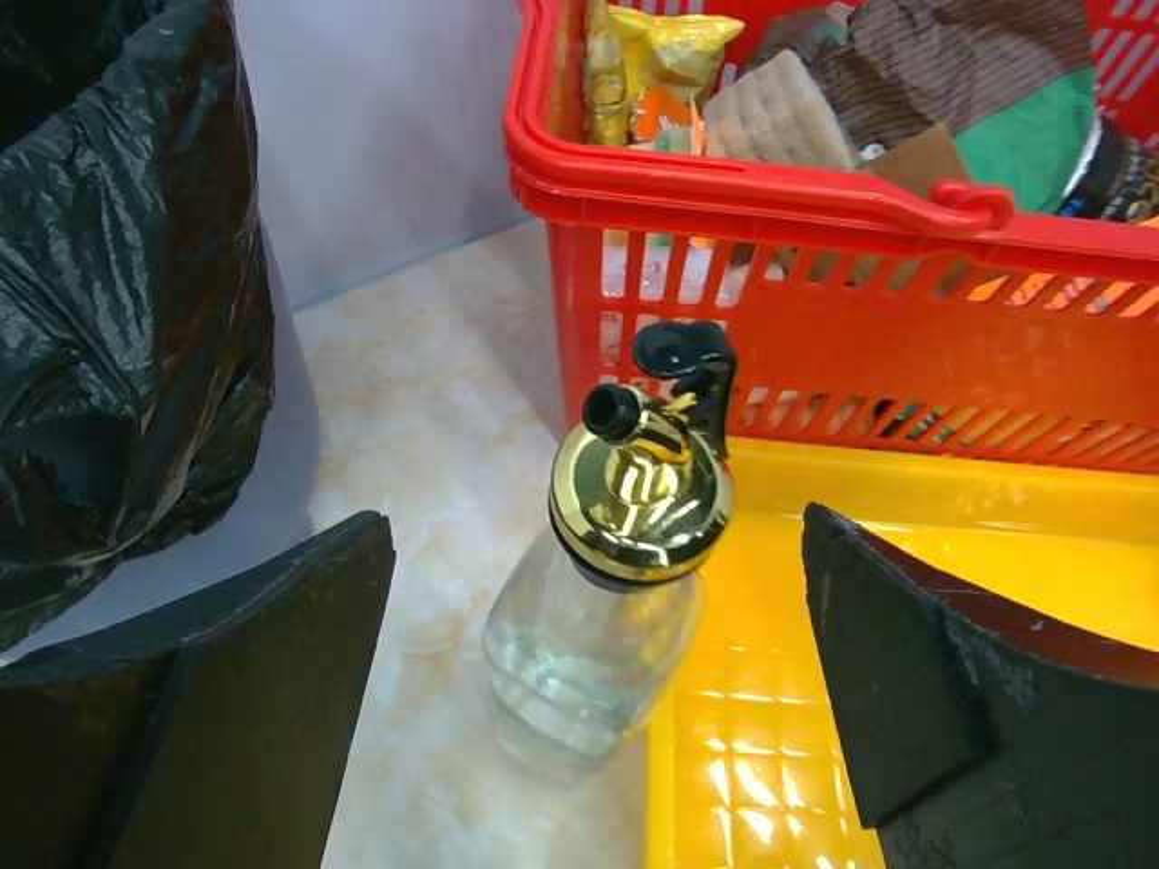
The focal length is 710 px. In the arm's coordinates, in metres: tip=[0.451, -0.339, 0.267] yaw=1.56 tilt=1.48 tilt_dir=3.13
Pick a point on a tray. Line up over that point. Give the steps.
Tray: pixel (747, 768)
Where the gripper would land: (593, 526)
Error right in the image: about 0.096 m
Error up in the image: about -0.004 m
Image right, in the arm's axes = (cos(yaw), sin(yaw)) = (cos(1.56), sin(1.56)) = (0.011, 1.000)
Image up, in the arm's axes = (-sin(yaw), cos(yaw)) = (-1.000, 0.011)
Move = error right * image right + error up * image up = 0.096 * (0.011, 1.000) + (-0.004) * (-1.000, 0.011) = (0.005, 0.096) m
Target = tip + move = (0.451, -0.339) + (0.005, 0.096) = (0.456, -0.243) m
Length of the move = sqrt(0.005^2 + 0.096^2) = 0.096 m
Lined up before moving (within 0.02 m)? 0.096 >= 0.02, so no
